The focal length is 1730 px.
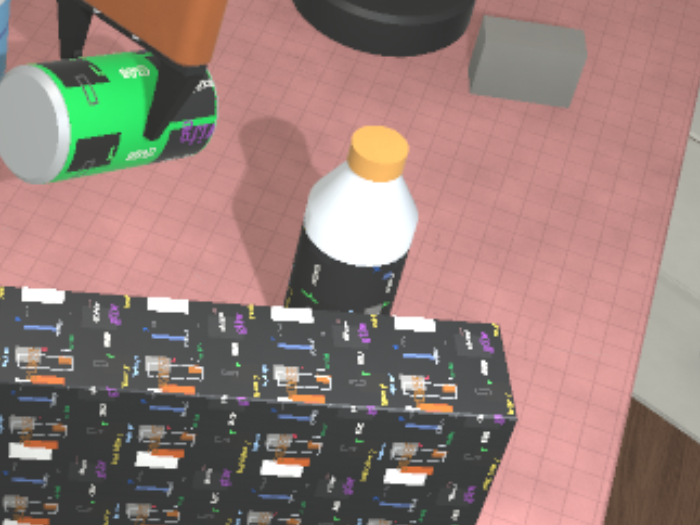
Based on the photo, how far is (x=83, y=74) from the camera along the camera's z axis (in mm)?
933

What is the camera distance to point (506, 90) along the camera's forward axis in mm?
1182

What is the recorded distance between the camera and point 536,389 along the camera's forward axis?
1.000m

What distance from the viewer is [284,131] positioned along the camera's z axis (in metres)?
1.120

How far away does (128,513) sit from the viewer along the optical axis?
76.6cm

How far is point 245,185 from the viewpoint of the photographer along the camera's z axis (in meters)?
1.076

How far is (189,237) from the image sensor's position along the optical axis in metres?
1.034

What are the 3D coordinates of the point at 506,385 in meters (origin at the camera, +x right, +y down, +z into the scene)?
(0.067, 0.053, 0.751)

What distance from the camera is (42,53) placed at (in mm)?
1132

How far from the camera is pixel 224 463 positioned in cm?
74.5
